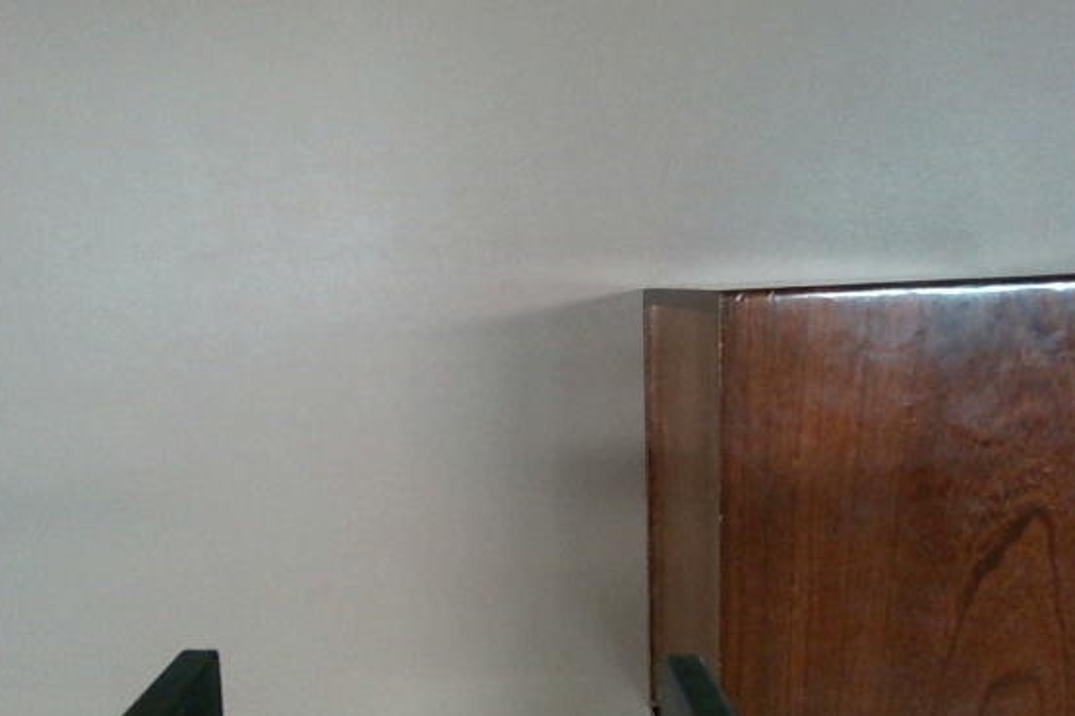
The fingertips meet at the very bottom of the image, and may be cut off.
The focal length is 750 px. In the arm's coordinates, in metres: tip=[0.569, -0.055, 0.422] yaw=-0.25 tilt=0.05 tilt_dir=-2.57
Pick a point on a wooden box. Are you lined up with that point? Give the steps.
Wooden box: at (876, 455)
Where the gripper would land: (494, 421)
Offset right in the image ≈ 0.197 m
Offset up in the image ≈ 0.009 m, ignoring height (the point only appears below the landing spot because of the viewpoint)
Image right, in the arm's axes = (cos(yaw), sin(yaw)) = (cos(-0.25), sin(-0.25)) = (0.969, -0.247)
Image up, in the arm's axes = (-sin(yaw), cos(yaw)) = (0.247, 0.969)
Move = offset right · image right + offset up · image up = 0.197 · (0.969, -0.247) + 0.009 · (0.247, 0.969) = (0.193, -0.040) m
Target = tip + move = (0.569, -0.055) + (0.193, -0.040) = (0.762, -0.095) m
Length of the move = √(0.193² + (-0.040)²) = 0.197 m
Lined up (within 0.02 m)? 0.197 ≥ 0.02, so no
